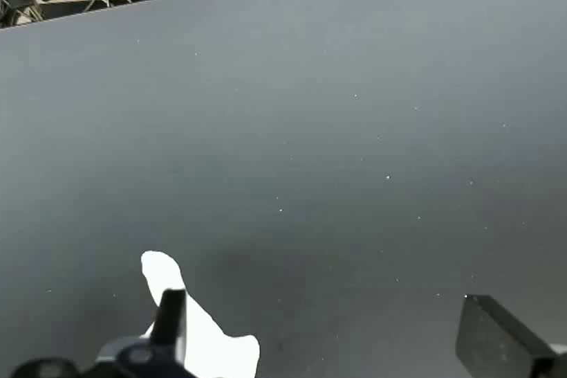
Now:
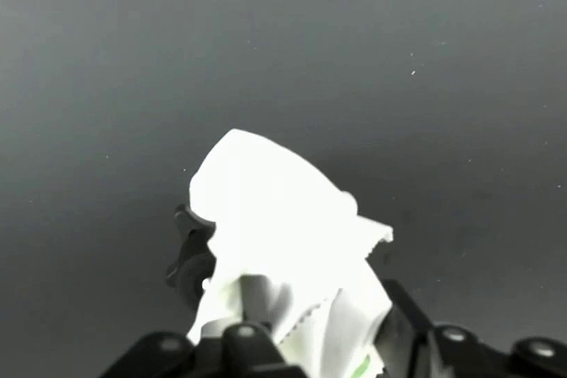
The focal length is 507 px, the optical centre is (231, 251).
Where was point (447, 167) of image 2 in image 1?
[316, 273]
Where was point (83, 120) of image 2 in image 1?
[30, 265]
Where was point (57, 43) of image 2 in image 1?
[7, 209]
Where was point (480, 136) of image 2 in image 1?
[337, 249]
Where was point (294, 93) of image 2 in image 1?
[196, 230]
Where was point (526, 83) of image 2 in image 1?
[362, 210]
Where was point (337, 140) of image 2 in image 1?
[232, 262]
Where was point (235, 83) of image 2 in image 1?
[150, 227]
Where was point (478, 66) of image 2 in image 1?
[327, 201]
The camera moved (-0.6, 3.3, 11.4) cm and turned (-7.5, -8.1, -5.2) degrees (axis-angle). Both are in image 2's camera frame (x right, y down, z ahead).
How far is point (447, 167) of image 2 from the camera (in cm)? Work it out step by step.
Same point in image 1: (316, 273)
Lens distortion: small
Corrected for the turn = (316, 273) rotated by (7.5, 8.1, 5.2) degrees = (393, 217)
Parallax in x = 393 − 447 = -54 px
Pixels from centre = 393 − 231 = 162 px
Depth = (focal length × move right − pixels from centre × move ahead) / parallax = (507 × (-0.6) − 162 × 11.4) / (-54) = (-304.2 − 1846.8) / (-54) = -2151 / (-54) = 39.8 cm
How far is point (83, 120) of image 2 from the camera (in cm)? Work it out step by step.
Same point in image 1: (30, 265)
Lens distortion: small
Corrected for the turn = (30, 265) rotated by (7.5, 8.1, 5.2) degrees = (110, 185)
Parallax in y = 185 − 120 = 65 px
Pixels from centre = 185 − 251 = -66 px
Depth = (focal length × move down − pixels from centre × move ahead) / parallax = (507 × 3.3 − (-66) × 11.4) / 65 = (1673.1 − (-752.4)) / 65 = 2425.5 / 65 = 37.3 cm
